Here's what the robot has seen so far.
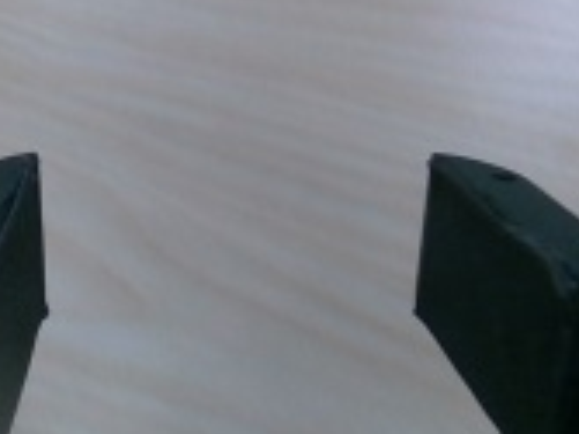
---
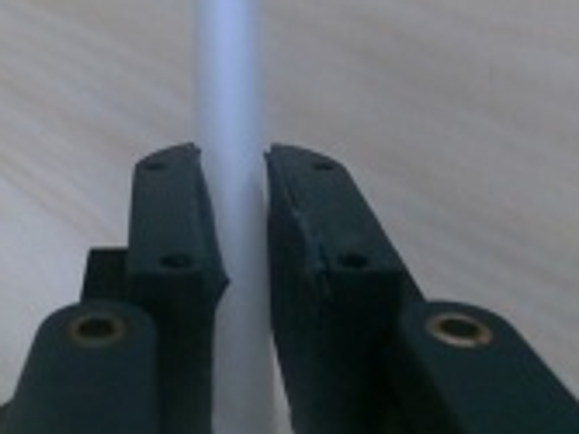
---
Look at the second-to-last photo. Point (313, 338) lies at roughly 16.8 centimetres from the camera.
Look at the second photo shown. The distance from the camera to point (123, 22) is 19.7 centimetres.
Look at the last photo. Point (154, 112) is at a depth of 18.3 centimetres.
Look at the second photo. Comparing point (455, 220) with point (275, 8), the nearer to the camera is point (455, 220).
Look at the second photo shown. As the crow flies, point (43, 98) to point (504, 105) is 11.3 centimetres.
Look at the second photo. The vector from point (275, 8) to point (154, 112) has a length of 4.6 centimetres.
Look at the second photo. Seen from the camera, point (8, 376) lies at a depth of 15.0 centimetres.
